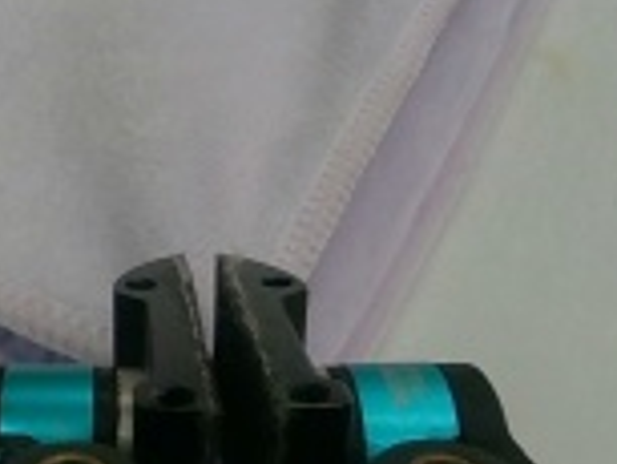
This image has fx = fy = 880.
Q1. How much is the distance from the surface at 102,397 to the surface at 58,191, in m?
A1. 0.085 m.

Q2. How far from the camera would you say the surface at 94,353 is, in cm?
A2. 12.2 cm.

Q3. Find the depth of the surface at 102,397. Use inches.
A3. 3.1 in.

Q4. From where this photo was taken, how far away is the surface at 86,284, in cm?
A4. 13.8 cm.

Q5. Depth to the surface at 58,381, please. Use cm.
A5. 8.0 cm.

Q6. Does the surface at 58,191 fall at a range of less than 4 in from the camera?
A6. Nope.

